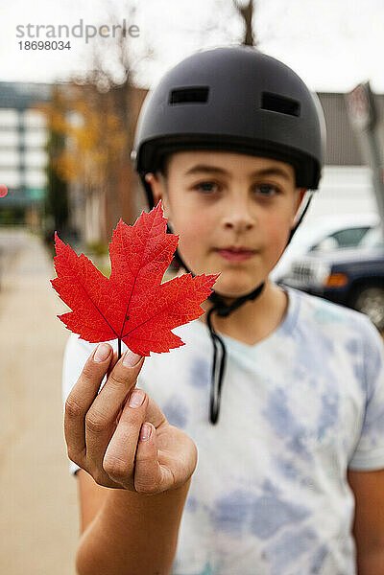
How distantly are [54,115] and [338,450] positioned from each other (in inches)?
309

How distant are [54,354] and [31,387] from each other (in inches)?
19.2

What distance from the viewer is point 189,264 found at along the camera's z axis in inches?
33.8

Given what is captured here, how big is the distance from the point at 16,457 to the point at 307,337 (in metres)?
2.05

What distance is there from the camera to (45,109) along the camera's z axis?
800 centimetres

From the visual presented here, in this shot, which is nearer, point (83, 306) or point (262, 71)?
point (83, 306)

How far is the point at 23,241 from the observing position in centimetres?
362

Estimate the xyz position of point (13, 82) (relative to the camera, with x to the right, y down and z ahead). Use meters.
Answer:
(-0.33, -0.38, 1.04)

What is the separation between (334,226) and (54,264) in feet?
16.8

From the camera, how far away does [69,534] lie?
2.15 metres

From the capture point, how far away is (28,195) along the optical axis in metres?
1.93

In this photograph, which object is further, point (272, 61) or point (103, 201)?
point (103, 201)

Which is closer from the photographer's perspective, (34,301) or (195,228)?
(195,228)

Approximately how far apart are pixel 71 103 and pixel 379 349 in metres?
6.76

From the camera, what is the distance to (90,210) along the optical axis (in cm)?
1025

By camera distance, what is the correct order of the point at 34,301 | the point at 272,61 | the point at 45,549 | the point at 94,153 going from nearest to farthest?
the point at 272,61, the point at 45,549, the point at 34,301, the point at 94,153

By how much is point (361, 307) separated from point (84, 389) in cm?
470

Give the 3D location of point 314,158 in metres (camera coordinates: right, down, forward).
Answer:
(0.23, -0.24, 1.04)

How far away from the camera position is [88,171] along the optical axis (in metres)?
8.80

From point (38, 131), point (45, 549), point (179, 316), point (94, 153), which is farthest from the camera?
point (38, 131)

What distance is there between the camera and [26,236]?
2.57 metres

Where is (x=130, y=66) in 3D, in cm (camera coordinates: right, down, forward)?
(-35, -125, 317)

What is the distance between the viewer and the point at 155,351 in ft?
1.43
